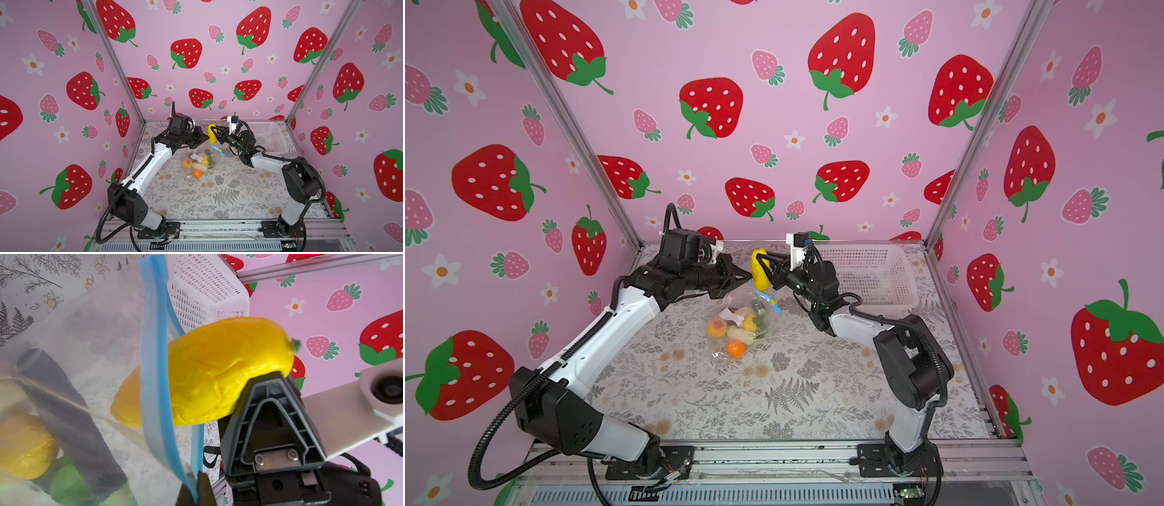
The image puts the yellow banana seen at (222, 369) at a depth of 10 cm.
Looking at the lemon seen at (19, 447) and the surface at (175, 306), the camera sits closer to the lemon seen at (19, 447).
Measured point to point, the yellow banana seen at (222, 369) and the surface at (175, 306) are 42 cm apart.
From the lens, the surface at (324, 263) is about 64 cm away.
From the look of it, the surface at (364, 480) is 20 cm from the camera.
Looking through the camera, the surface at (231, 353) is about 10 cm away.
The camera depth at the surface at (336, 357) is 63 cm.
